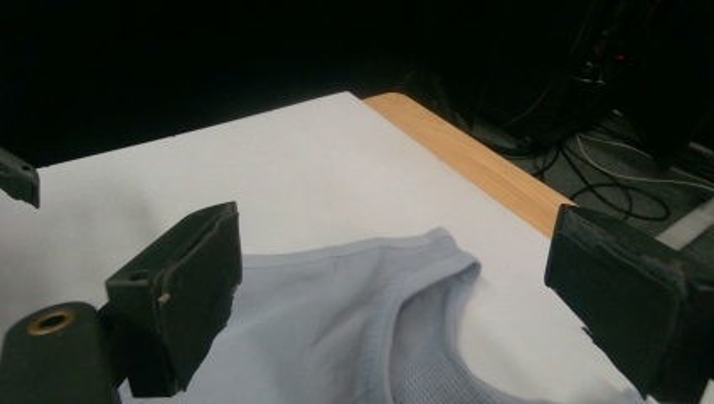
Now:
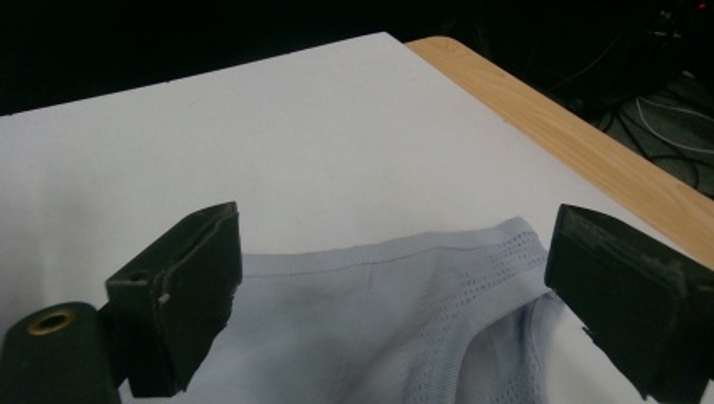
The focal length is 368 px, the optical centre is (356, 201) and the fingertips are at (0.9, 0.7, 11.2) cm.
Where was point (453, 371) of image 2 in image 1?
[391, 323]
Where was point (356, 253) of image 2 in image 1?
[325, 251]
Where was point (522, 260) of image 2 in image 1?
[441, 254]
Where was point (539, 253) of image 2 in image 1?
[453, 249]
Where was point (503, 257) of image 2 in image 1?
[428, 252]
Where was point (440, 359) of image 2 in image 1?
[383, 318]
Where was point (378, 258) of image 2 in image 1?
[341, 253]
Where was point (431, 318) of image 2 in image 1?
[377, 292]
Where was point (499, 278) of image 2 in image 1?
[424, 265]
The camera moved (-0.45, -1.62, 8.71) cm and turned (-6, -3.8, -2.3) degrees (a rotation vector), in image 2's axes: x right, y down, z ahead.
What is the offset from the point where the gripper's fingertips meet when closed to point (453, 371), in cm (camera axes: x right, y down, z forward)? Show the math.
Same point in image 1: (391, 323)
Lens distortion: small
With the camera's turn undone = (391, 323) rotated by (6, 3.8, 2.3) degrees = (410, 284)
Parallax in y = 284 - 371 = -87 px
Pixels from centre = 284 - 201 = 83 px
Depth = (focal length · move down - pixels from centre · move ahead) / parallax = (368 · (-1.62) - 83 · 8.71) / (-87) = (-596.16 - 722.93) / (-87) = -1319.09 / (-87) = 15.2 cm
Right of the camera = (x - centre x) · depth / focal length = (453 - 356) · 15.2 / 368 = 4.0 cm
Down from the camera = (y - centre y) · depth / focal length = (371 - 201) · 15.2 / 368 = 7.0 cm
From the fingertips = (right, down, depth) - fingertips = (4.0, 7.0, 15.2) - (0.9, 0.7, 11.2) = (3.1, 6.3, 4.0) cm
If I closed now, would that point be between the fingertips? no
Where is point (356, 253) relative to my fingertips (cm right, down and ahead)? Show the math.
Same point in image 1: (325, 251)
Lens distortion: small
With the camera's turn undone = (325, 251) rotated by (6, 3.8, 2.3) degrees = (348, 211)
Parallax in y = 211 - 253 = -42 px
Pixels from centre = 211 - 201 = 10 px
Depth = (focal length · move down - pixels from centre · move ahead) / parallax = (368 · (-1.62) - 10 · 8.71) / (-42) = (-596.16 - 87.1) / (-42) = -683.26 / (-42) = 16.3 cm
Right of the camera = (x - centre x) · depth / focal length = (356 - 356) · 16.3 / 368 = 0.0 cm
Down from the camera = (y - centre y) · depth / focal length = (253 - 201) · 16.3 / 368 = 2.3 cm
From the fingertips = (right, down, depth) - fingertips = (0.0, 2.3, 16.3) - (0.9, 0.7, 11.2) = (-0.9, 1.6, 5.1) cm
If I closed now, would that point be between the fingertips? no
